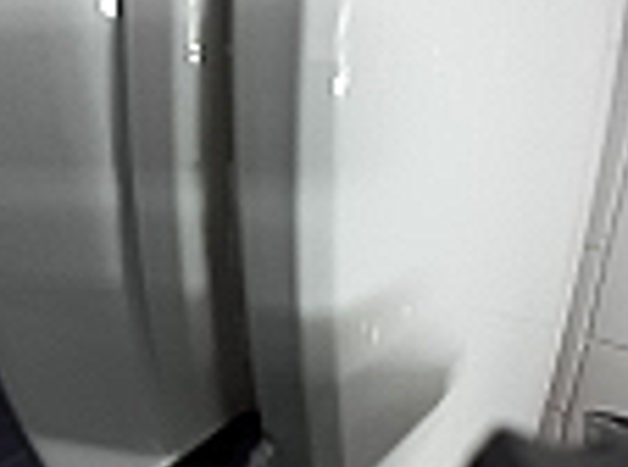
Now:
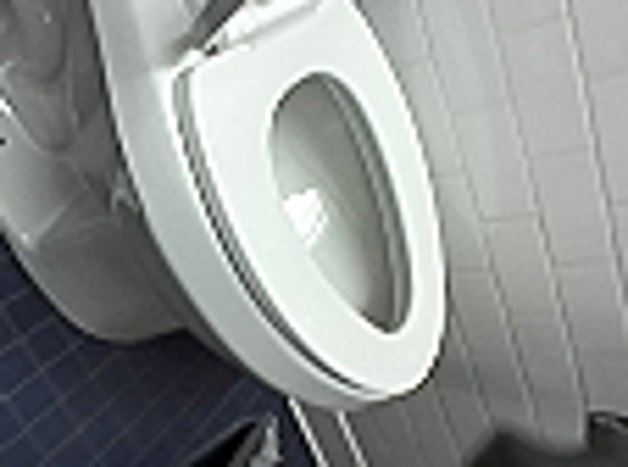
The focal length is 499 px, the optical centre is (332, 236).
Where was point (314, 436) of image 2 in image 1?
out of view
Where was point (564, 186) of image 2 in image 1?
out of view
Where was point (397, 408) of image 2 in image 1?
out of view
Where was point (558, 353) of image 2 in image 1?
out of view
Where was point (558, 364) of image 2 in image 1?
out of view
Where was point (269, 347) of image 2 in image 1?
out of view
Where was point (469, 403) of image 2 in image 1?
out of view
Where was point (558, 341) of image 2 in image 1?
out of view
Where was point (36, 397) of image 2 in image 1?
out of view
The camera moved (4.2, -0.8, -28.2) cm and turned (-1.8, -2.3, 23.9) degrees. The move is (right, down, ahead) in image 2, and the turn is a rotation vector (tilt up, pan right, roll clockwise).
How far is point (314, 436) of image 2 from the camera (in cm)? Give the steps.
Same point in image 1: out of view, so can't triangulate
Estimated depth ≈ 109.1 cm
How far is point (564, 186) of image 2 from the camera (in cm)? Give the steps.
Same point in image 1: out of view, so can't triangulate
Estimated depth ≈ 62.1 cm
